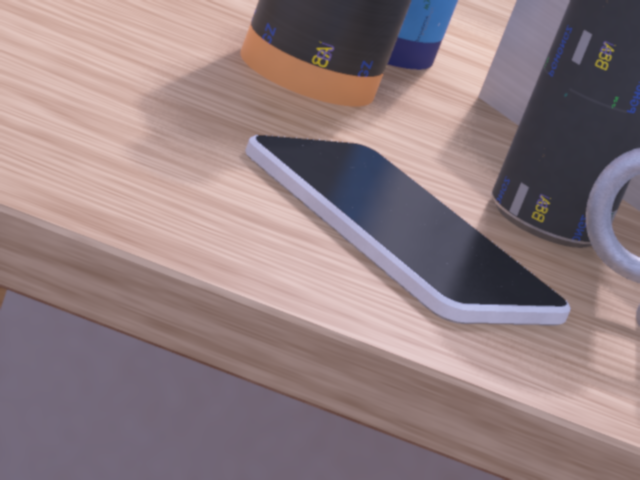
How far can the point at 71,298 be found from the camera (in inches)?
32.78

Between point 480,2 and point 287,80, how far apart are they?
0.306 m

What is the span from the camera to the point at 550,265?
3.184ft

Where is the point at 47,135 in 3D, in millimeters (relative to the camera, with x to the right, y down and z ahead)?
(-105, -40, 904)

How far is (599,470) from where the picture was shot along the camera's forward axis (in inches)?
32.65

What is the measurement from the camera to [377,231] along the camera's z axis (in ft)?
2.986

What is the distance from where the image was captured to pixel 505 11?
4.411 ft

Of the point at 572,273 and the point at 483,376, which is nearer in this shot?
the point at 483,376

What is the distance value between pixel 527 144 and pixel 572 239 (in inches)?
1.75

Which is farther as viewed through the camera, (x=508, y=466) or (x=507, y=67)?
(x=507, y=67)

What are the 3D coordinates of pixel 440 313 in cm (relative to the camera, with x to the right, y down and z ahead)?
(4.5, 2.7, 87.1)

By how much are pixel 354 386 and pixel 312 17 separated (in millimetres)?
270

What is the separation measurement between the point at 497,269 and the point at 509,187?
0.088 meters

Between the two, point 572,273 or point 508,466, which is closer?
point 508,466

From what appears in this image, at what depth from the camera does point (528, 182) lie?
99.1cm

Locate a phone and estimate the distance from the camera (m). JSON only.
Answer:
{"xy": [408, 232], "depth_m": 0.921}

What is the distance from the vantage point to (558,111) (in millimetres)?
980

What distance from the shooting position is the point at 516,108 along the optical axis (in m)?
1.143
